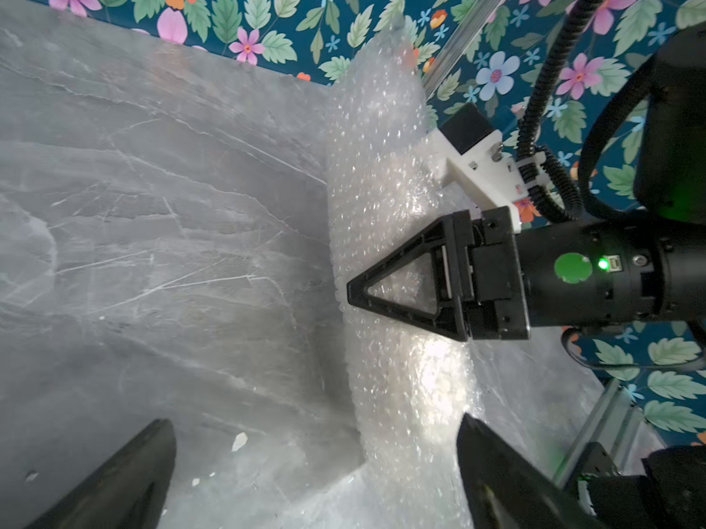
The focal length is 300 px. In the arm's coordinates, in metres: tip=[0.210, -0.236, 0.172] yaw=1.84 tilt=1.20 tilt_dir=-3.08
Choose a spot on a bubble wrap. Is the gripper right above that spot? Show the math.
Bubble wrap: at (414, 388)
Spot straight below the gripper: (217, 482)
Offset right in the image: about 0.078 m
Offset up in the image: about 0.035 m
Image right, in the arm's axes = (cos(yaw), sin(yaw)) = (cos(1.84), sin(1.84)) = (-0.266, 0.964)
Image up, in the arm's axes = (-sin(yaw), cos(yaw)) = (-0.964, -0.266)
Move = offset right * image right + offset up * image up = 0.078 * (-0.266, 0.964) + 0.035 * (-0.964, -0.266) = (-0.054, 0.066) m
Goal = tip + move = (0.210, -0.236) + (-0.054, 0.066) = (0.156, -0.170) m
Distance to move = sqrt((-0.054)^2 + 0.066^2) = 0.085 m
Lined up (within 0.02 m)? 0.085 >= 0.02, so no
